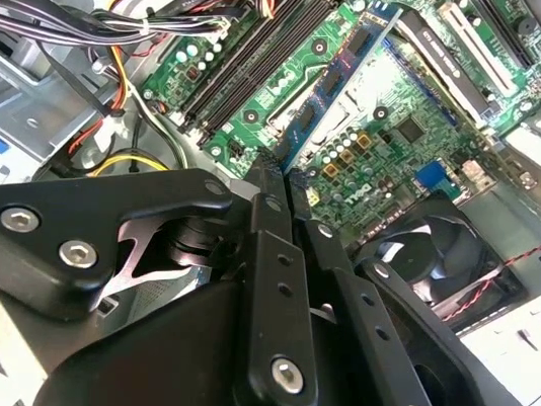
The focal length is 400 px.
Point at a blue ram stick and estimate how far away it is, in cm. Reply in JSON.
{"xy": [381, 15], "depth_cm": 15.4}
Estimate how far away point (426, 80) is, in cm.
26.7
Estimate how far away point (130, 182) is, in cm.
9.8
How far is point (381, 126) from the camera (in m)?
0.332
